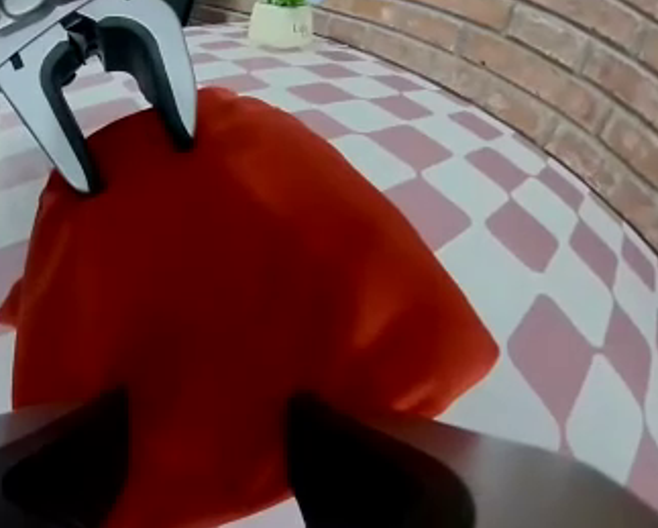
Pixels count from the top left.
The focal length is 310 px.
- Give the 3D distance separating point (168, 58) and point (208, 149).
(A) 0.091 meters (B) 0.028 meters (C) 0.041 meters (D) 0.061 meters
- (D)
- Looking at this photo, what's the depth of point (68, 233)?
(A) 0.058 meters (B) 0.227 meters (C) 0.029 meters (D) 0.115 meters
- (D)
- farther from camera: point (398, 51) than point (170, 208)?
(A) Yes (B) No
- (A)
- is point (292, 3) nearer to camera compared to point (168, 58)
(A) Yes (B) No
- (B)
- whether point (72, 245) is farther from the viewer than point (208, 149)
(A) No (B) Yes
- (A)
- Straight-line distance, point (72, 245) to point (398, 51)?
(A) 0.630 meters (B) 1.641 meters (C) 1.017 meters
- (A)
